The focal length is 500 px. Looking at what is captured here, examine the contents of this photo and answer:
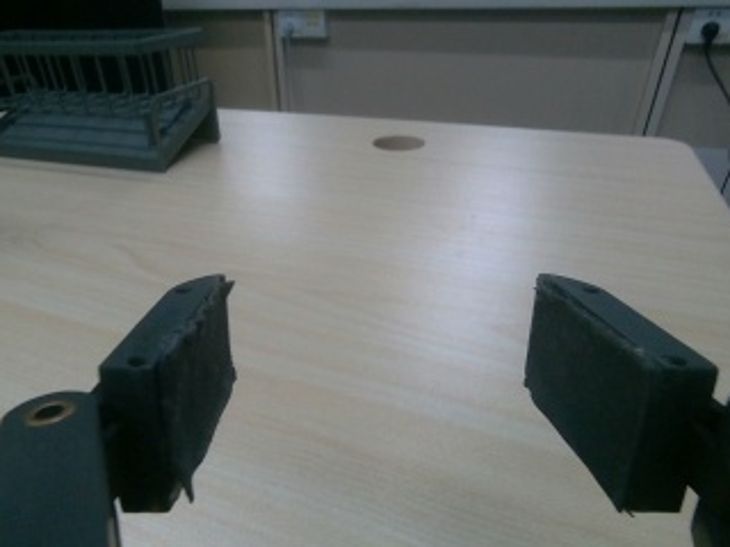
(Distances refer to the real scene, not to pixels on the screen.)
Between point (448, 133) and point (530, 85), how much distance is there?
1.260 meters

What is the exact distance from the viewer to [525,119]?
5.459ft

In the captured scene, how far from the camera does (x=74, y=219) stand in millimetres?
342

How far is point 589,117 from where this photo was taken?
1.624m

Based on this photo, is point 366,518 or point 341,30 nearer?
point 366,518

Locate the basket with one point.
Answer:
(87,96)

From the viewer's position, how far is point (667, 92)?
155.5 centimetres

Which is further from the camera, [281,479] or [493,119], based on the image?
[493,119]

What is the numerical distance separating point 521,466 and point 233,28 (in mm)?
1900

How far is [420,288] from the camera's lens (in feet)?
0.902

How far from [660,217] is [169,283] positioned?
0.321m

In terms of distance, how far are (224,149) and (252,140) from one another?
1.38 inches

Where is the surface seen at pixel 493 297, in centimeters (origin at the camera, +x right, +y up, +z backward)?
(6.8, -1.3, -26.8)

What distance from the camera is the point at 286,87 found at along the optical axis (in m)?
1.798

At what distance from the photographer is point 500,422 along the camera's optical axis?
196mm

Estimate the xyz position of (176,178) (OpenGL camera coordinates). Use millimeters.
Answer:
(-158, 80, -407)

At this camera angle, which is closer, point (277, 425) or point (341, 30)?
point (277, 425)

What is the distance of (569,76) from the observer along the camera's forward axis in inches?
61.74
